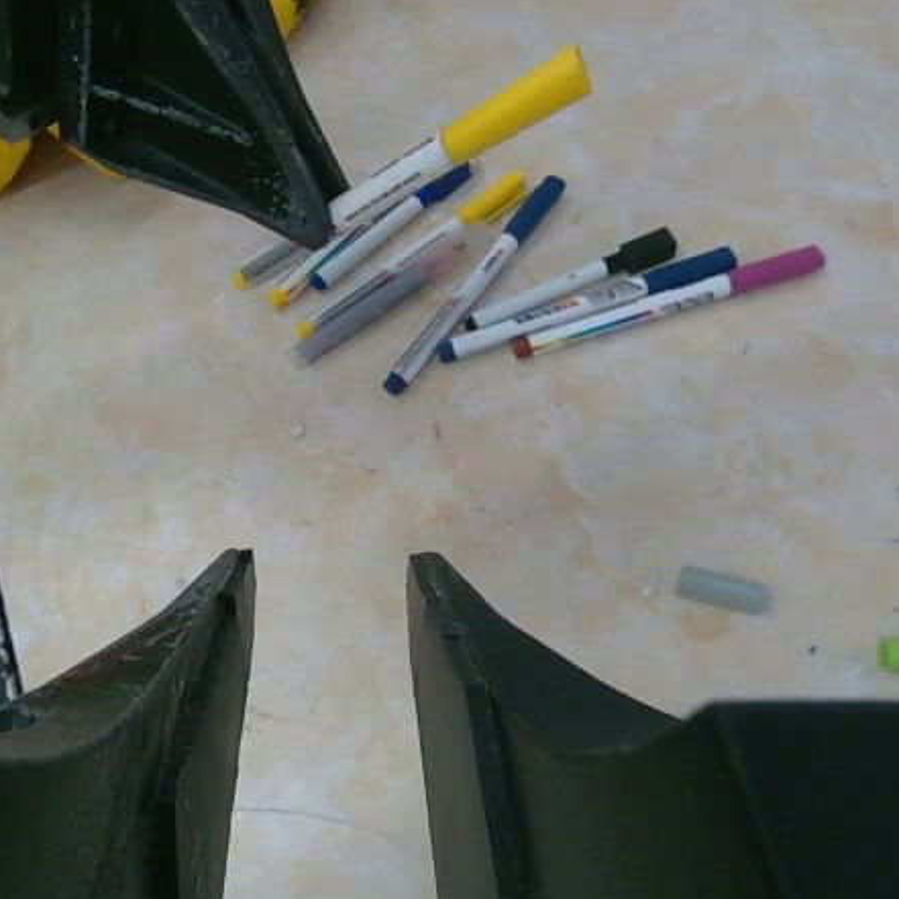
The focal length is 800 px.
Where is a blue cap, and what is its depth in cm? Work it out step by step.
Position in the image: (718, 259)
Endpoints: (645, 284), (734, 256)
Span in the image = √((734 - 645)² + (284 - 256)²) = 93 px
True span ≈ 4.2 cm
Depth = focal length · true span / span in the image = 800 · 4.2 / 93 = 36.1 cm
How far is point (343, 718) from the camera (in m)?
0.33
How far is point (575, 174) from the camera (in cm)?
41.3
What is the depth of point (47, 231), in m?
0.48
